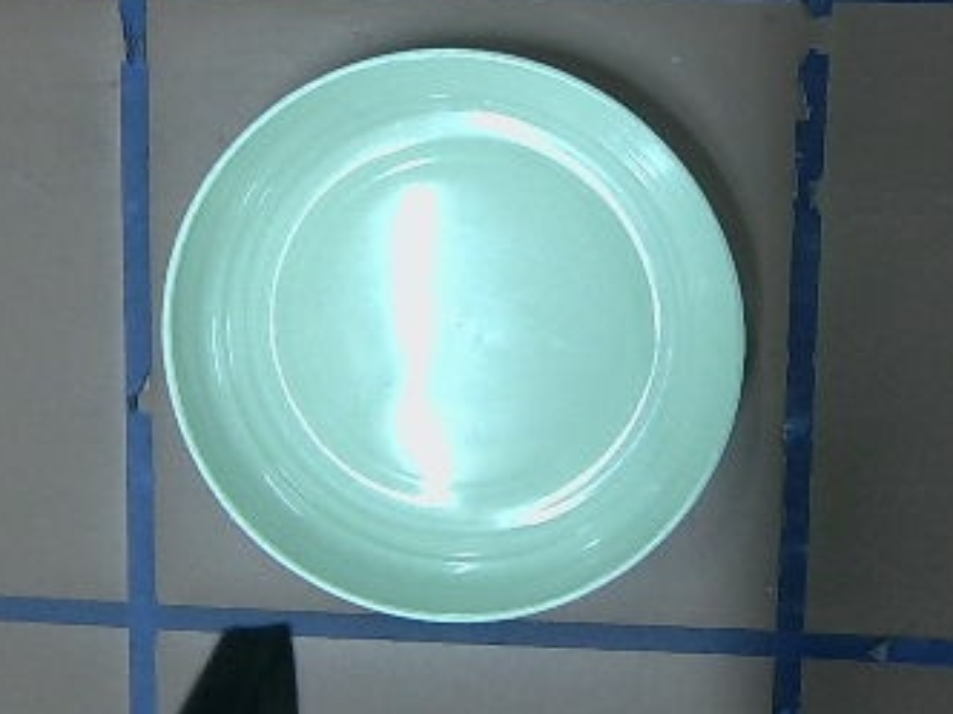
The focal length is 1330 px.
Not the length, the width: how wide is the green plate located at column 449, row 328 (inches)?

about 8.2 in

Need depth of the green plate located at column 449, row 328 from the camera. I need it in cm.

about 48.2 cm

